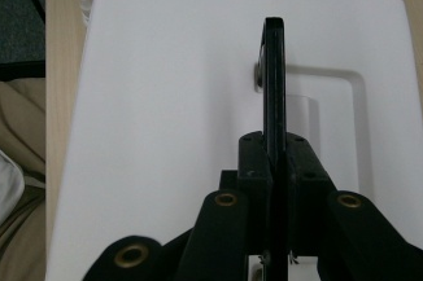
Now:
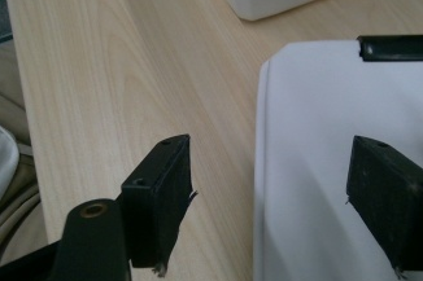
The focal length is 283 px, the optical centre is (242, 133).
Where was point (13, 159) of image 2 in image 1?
[20, 191]
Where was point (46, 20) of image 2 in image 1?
[67, 134]
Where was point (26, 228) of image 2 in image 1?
[20, 245]
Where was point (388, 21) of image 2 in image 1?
hidden
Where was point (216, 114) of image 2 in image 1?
hidden
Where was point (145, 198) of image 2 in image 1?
on the gripper
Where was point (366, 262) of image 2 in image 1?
out of view
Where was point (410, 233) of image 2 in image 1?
on the gripper
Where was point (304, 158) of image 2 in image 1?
out of view
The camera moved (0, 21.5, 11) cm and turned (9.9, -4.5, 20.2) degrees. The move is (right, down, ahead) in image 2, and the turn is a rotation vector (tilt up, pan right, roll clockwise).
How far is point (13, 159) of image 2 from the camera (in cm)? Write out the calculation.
In image 1: (20, 191)
Lens distortion: small
Corrected for the turn = (20, 191) rotated by (-9.9, 4.5, -20.2) degrees = (81, 311)
Parallax in y = 311 - 159 = 152 px
Pixels from centre = 311 - 133 = 178 px
Depth = (focal length * move down - pixels from centre * move ahead) / parallax = (283 * 21.5 - 178 * 11) / 152 = (6084.5 - 1958) / 152 = 4126.5 / 152 = 27.1 cm
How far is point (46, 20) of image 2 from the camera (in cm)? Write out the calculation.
In image 1: (67, 134)
Lens distortion: small
Corrected for the turn = (67, 134) rotated by (-9.9, 4.5, -20.2) degrees = (110, 238)
Parallax in y = 238 - 20 = 218 px
Pixels from centre = 238 - 133 = 105 px
Depth = (focal length * move down - pixels from centre * move ahead) / parallax = (283 * 21.5 - 105 * 11) / 218 = (6084.5 - 1155) / 218 = 4929.5 / 218 = 22.6 cm
